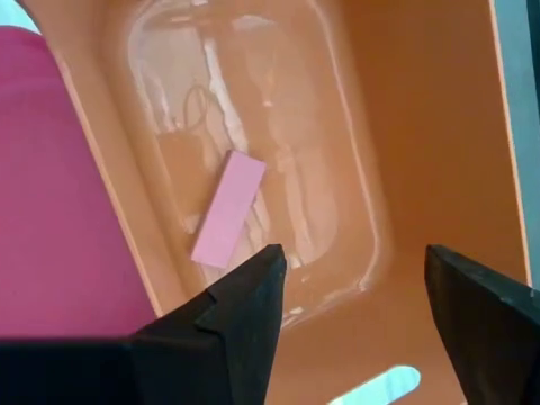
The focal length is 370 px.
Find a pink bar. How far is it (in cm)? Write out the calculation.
Location: (228, 210)
Opposite edges: (208, 265), (248, 156)
Apparent size = sqrt((248 - 208)^2 + (265 - 156)^2) = 116 px
Physical size: about 7.5 cm
Depth = focal length * physical size / apparent size = 370 * 7.5 / 116 = 23.9 cm
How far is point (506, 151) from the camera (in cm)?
18.4
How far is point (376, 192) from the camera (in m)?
0.289
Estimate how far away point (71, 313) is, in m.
0.227
